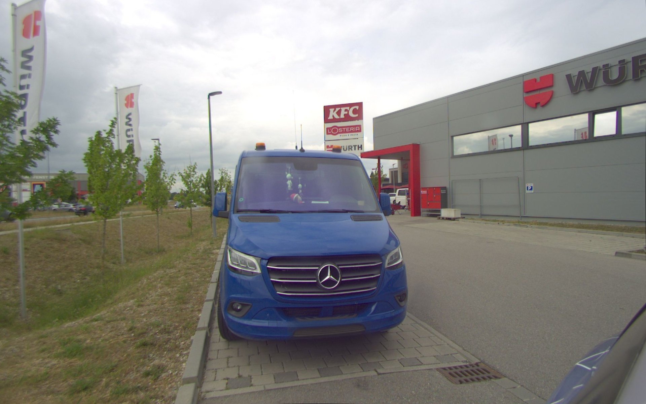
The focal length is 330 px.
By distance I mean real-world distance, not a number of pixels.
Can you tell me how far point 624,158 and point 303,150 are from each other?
47.1 ft

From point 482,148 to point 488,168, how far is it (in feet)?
3.48

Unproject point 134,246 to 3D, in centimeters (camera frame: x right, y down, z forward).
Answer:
(-1044, 266, 1890)

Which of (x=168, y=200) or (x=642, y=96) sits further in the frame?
(x=168, y=200)

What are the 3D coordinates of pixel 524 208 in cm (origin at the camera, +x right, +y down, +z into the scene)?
(969, 45, 1573)

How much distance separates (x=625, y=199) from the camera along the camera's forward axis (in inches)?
500

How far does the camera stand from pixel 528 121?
15.5 metres

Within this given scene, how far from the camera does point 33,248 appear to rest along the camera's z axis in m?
12.4

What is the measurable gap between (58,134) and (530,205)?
17.5m

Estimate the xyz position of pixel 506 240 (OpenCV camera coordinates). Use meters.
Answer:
(5.51, 1.19, 9.80)

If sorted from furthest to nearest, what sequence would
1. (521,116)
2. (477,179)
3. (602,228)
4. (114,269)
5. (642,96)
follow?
(477,179) > (521,116) > (114,269) > (642,96) > (602,228)

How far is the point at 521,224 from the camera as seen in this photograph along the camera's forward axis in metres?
13.3

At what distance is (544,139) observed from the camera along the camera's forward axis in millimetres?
14941

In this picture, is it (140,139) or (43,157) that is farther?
(140,139)

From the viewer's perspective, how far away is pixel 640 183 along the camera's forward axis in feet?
40.5

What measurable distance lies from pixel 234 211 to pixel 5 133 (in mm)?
6416

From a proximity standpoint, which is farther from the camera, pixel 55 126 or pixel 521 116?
pixel 521 116

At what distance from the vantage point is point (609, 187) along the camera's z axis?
1307cm

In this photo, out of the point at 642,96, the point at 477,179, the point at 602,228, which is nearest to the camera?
the point at 602,228

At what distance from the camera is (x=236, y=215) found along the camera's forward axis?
145 inches

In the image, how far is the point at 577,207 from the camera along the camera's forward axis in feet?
45.9

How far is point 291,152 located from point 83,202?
11137 mm

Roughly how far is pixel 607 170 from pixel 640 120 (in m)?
1.96
